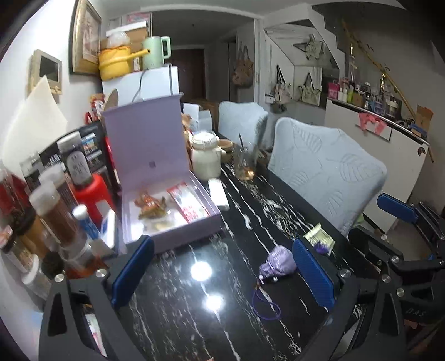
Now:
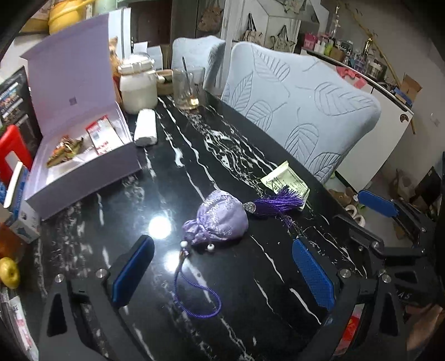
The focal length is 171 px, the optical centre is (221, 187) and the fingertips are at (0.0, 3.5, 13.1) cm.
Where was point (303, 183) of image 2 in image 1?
[330, 237]
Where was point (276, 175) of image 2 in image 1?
[312, 234]
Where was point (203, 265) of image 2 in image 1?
[269, 290]
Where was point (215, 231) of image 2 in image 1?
[279, 270]
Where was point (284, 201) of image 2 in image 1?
[318, 251]
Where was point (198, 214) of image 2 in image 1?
[268, 260]
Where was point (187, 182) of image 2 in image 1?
[256, 240]
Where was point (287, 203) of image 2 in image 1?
[320, 252]
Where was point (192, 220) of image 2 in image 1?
[265, 264]
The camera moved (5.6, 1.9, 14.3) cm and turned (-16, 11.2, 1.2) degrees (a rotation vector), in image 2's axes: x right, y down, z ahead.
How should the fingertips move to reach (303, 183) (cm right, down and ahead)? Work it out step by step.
Same point in image 1: (330, 237)
Lens distortion: too large to triangulate
Depth: about 25.5 cm
Right of the camera: about 13.3 cm
Down from the camera: about -0.7 cm
Offset = (right, down, depth) - fingertips = (13.3, -0.7, 25.5) - (0.0, 3.5, 13.1) = (13.3, -4.2, 12.4) cm
Would the fingertips close on that exact spot? no
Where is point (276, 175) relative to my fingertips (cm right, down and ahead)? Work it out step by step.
Same point in image 1: (312, 234)
Lens distortion: too large to triangulate
Depth: about 25.3 cm
Right of the camera: about 8.4 cm
Down from the camera: about -1.9 cm
Offset = (right, down, depth) - fingertips = (8.4, -1.9, 25.3) - (0.0, 3.5, 13.1) = (8.4, -5.4, 12.2) cm
Would the fingertips close on that exact spot? no
